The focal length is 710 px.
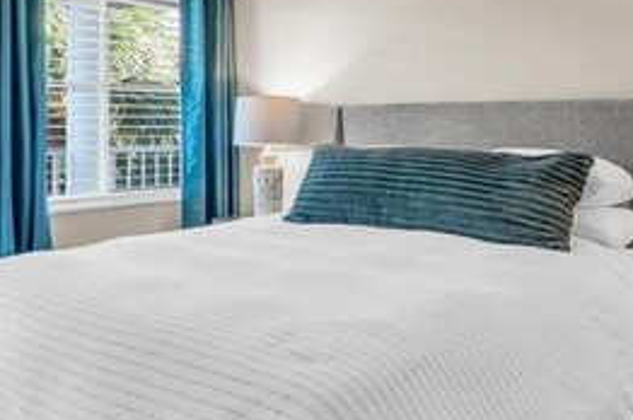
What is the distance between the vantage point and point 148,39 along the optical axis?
4180mm

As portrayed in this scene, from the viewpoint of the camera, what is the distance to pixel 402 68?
376 centimetres

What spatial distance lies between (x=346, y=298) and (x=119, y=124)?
2.68m

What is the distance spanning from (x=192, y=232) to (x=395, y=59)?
1.60 m

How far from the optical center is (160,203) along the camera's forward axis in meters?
4.28

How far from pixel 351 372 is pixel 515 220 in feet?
4.55

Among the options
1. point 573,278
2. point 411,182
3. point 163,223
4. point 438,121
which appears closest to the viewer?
point 573,278

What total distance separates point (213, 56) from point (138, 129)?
65cm

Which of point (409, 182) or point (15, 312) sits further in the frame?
point (409, 182)

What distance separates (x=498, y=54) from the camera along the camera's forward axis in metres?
3.42

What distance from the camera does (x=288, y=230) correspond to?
2.90m

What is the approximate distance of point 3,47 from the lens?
10.6ft

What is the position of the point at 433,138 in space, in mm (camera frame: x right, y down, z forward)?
(561, -359, 3497)

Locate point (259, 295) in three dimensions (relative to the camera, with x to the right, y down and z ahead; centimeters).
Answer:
(-15, 21, 183)

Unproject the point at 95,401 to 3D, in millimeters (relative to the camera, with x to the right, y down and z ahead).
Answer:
(-458, 389, 1492)

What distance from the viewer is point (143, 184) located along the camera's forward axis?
14.0 feet

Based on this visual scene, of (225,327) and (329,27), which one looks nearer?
(225,327)

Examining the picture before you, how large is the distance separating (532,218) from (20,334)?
1697 mm

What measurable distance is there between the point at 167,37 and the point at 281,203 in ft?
4.15

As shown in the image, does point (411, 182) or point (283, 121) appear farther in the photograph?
point (283, 121)

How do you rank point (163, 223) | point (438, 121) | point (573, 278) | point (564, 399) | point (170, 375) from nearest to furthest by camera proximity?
point (170, 375) → point (564, 399) → point (573, 278) → point (438, 121) → point (163, 223)

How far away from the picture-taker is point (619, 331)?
83.8 inches

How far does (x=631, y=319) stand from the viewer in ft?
7.29
